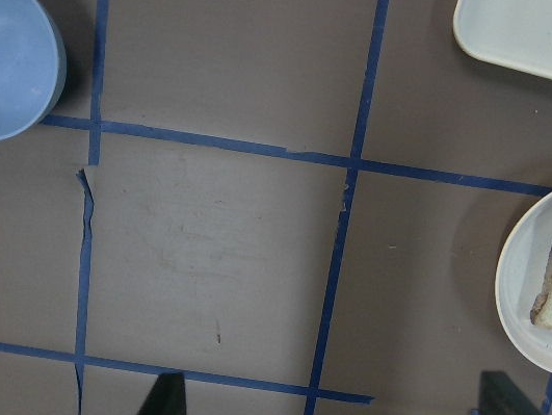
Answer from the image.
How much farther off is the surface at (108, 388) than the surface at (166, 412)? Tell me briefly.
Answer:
Something like 37.9 centimeters.
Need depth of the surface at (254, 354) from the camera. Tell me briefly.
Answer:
48.9 centimeters.
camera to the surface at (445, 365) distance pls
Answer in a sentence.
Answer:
That's 48.2 centimeters.
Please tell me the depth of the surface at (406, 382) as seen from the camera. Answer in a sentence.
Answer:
It's roughly 48.8 centimeters from the lens.
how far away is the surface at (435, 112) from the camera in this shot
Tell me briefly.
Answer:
Estimated at 43.2 centimeters.
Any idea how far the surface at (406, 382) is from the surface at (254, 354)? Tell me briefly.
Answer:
Roughly 15.9 centimeters.
